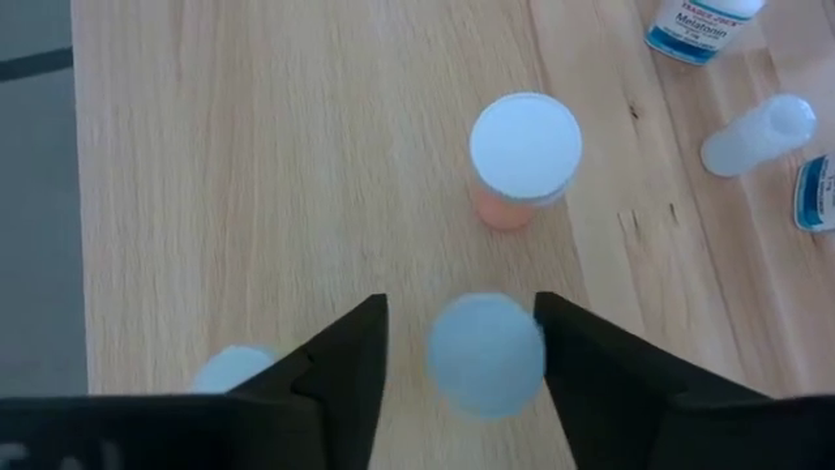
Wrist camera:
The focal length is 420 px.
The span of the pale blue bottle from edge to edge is 1.0 inches.
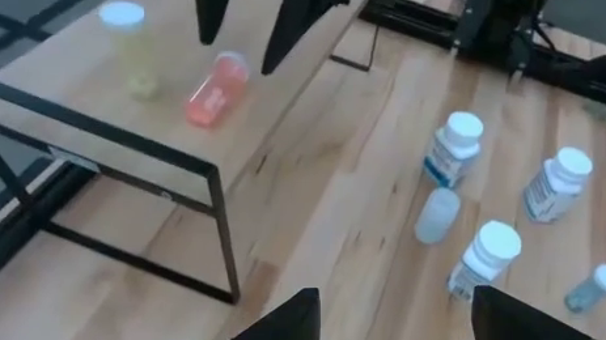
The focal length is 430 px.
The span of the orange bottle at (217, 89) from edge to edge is 1.2 inches.
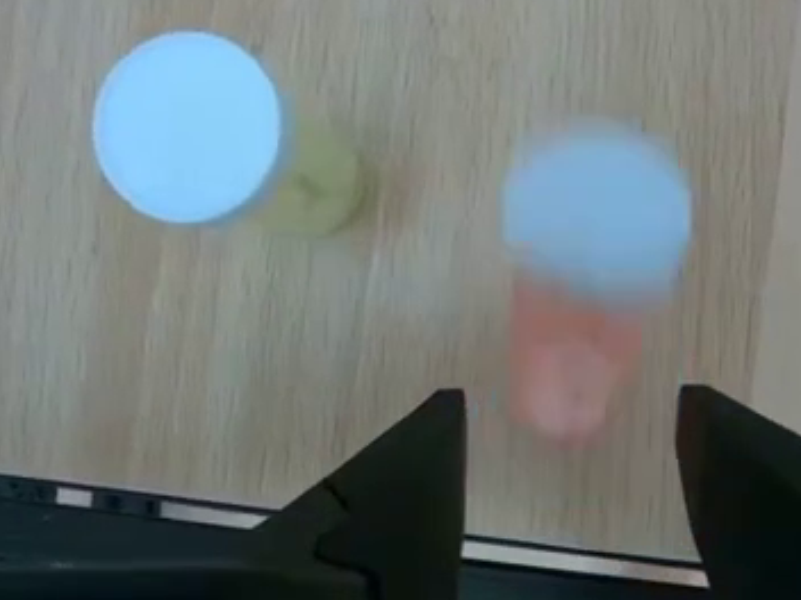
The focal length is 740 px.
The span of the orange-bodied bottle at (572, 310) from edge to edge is 1.3 inches.
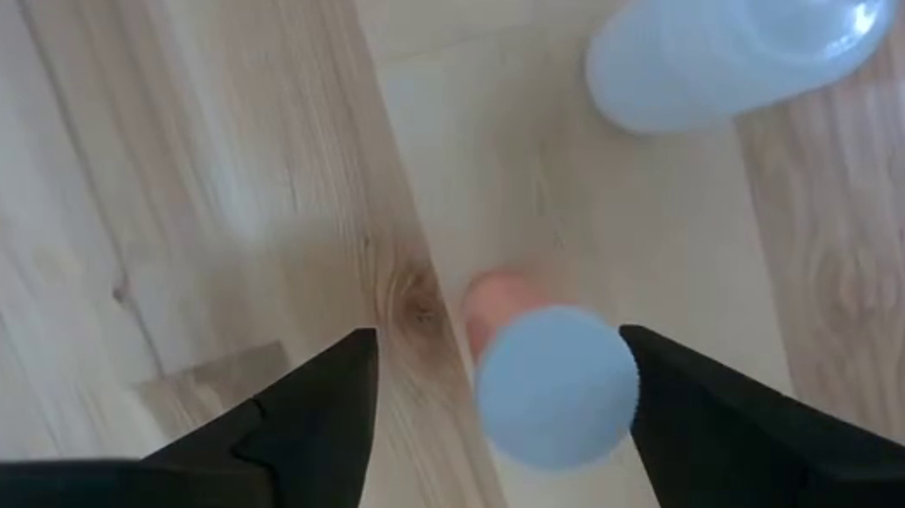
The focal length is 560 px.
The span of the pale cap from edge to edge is 1.0 inches.
